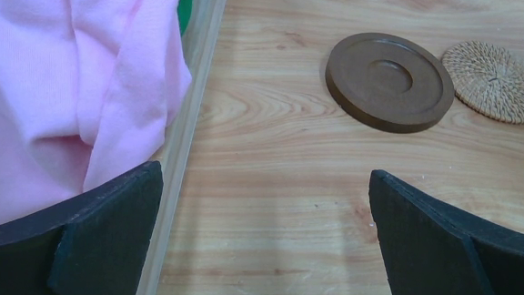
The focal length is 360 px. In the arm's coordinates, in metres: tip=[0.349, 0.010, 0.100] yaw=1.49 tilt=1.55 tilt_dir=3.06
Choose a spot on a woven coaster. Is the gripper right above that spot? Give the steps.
Woven coaster: at (510, 92)
Spot straight below the gripper: (254, 250)
Offset right in the image ≈ 0.222 m
Offset up in the image ≈ 0.148 m
Image right, in the arm's axes = (cos(yaw), sin(yaw)) = (cos(1.49), sin(1.49)) = (0.081, 0.997)
Image up, in the arm's axes = (-sin(yaw), cos(yaw)) = (-0.997, 0.081)
Move = offset right * image right + offset up * image up = 0.222 * (0.081, 0.997) + 0.148 * (-0.997, 0.081) = (-0.130, 0.233) m
New position = tip + move = (0.349, 0.010) + (-0.130, 0.233) = (0.219, 0.243) m
Distance to move = sqrt((-0.130)^2 + 0.233^2) = 0.267 m
Lined up (within 0.02 m)? 0.267 >= 0.02, so no
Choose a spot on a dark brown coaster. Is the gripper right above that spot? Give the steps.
Dark brown coaster: at (391, 85)
Spot straight below the gripper: (254, 250)
Offset right in the image ≈ 0.110 m
Offset up in the image ≈ 0.143 m
Image right, in the arm's axes = (cos(yaw), sin(yaw)) = (cos(1.49), sin(1.49)) = (0.081, 0.997)
Image up, in the arm's axes = (-sin(yaw), cos(yaw)) = (-0.997, 0.081)
Move = offset right * image right + offset up * image up = 0.110 * (0.081, 0.997) + 0.143 * (-0.997, 0.081) = (-0.134, 0.121) m
New position = tip + move = (0.349, 0.010) + (-0.134, 0.121) = (0.215, 0.131) m
Distance to move = sqrt((-0.134)^2 + 0.121^2) = 0.181 m
Lined up (within 0.02 m)? 0.181 >= 0.02, so no
